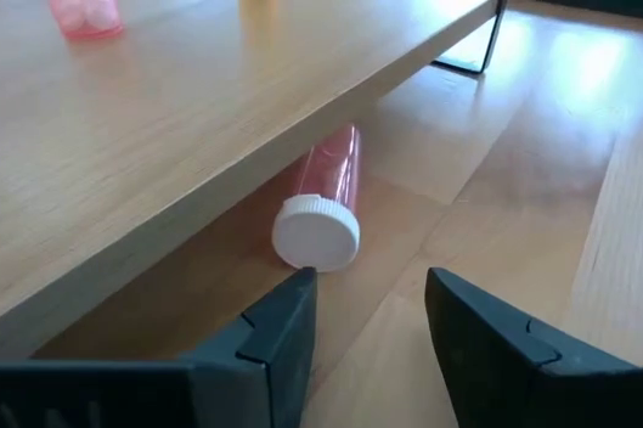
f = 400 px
- Suppose the pale board at column 125, row 145 and a cup placed at the exact middle of the image trade positions. Which way does the cup travel, right or left?
- left
- Which side of the pale board at column 125, row 145 do I nudge, left or right, so it ends up farther from the middle of the image?
- right
